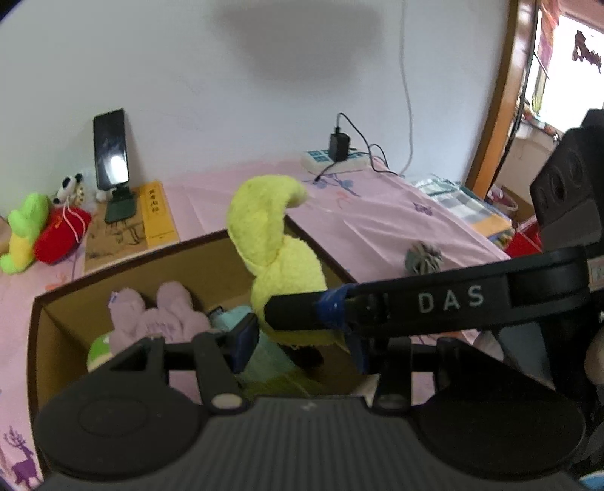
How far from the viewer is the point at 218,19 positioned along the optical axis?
1.366ft

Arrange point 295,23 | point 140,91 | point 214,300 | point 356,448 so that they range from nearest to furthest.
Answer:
point 356,448 → point 214,300 → point 140,91 → point 295,23

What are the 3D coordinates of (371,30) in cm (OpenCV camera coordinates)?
(17.0, -62.9, 59.9)

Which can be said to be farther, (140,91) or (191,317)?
(140,91)

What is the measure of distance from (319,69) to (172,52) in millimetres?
373

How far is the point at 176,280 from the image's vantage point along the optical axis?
29.1cm

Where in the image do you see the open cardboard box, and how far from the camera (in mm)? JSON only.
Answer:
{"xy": [124, 272], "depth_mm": 245}

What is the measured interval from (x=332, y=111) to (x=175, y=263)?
0.63 meters

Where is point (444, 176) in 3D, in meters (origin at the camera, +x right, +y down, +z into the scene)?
(0.662, -0.372, 1.256)

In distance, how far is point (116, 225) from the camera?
438mm

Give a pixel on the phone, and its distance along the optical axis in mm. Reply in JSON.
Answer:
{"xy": [110, 148], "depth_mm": 424}

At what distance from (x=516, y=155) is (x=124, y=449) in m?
2.75

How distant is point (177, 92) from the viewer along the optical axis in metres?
0.48

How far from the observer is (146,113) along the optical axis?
0.47 metres

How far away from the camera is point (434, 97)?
2.920 feet

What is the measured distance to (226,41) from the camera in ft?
1.51

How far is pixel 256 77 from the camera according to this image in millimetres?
554

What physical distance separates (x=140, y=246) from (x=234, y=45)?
463 millimetres

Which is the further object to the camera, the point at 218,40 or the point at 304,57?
the point at 304,57
